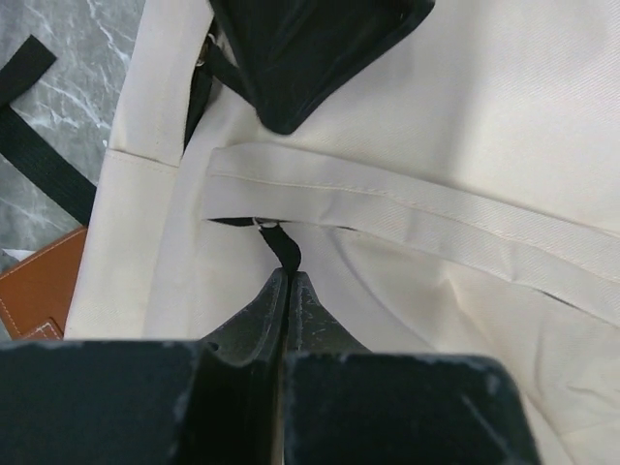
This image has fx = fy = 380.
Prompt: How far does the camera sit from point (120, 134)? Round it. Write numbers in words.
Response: eight inches

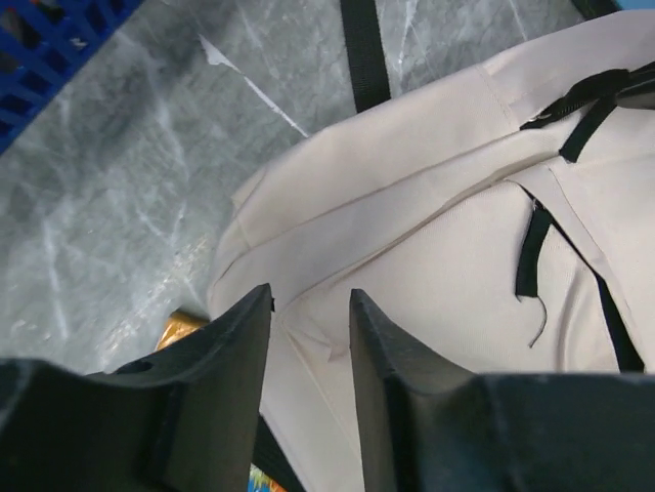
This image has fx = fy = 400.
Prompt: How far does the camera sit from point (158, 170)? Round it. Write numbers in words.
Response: ten inches

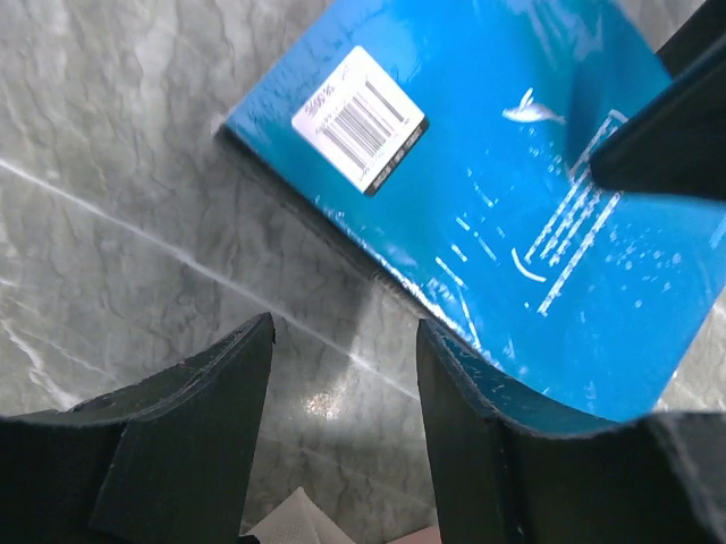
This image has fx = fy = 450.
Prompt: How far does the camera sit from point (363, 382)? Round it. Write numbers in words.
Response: seven inches

